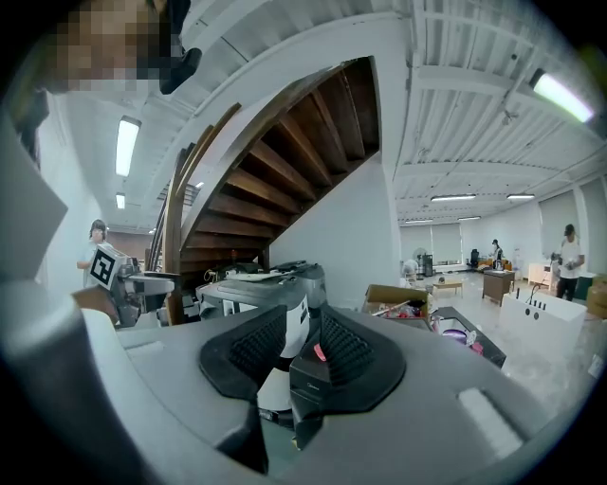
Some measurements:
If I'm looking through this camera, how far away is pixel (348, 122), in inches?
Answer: 41.2 in.
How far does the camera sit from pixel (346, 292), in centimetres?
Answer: 168.8 cm.
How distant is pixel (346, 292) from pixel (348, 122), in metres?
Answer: 1.839 m.
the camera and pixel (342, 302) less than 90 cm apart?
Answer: No.
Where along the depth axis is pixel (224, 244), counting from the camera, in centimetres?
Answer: 157.5 cm.
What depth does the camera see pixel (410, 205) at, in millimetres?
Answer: 3432 mm.
